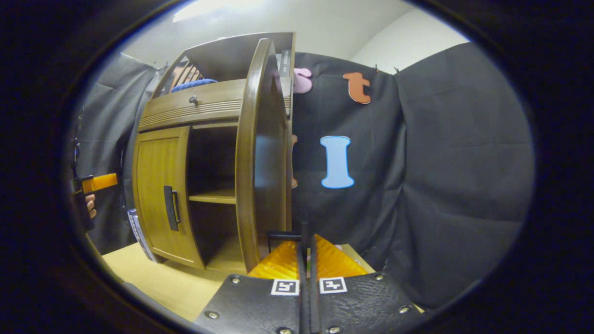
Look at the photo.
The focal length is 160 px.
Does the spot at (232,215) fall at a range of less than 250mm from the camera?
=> no
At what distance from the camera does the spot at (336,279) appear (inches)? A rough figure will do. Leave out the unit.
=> 2
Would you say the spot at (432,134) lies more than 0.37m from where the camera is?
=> yes
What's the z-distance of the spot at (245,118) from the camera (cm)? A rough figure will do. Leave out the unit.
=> 9
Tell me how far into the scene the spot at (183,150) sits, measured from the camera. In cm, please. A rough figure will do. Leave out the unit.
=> 35
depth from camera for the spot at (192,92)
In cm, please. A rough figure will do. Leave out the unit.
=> 35
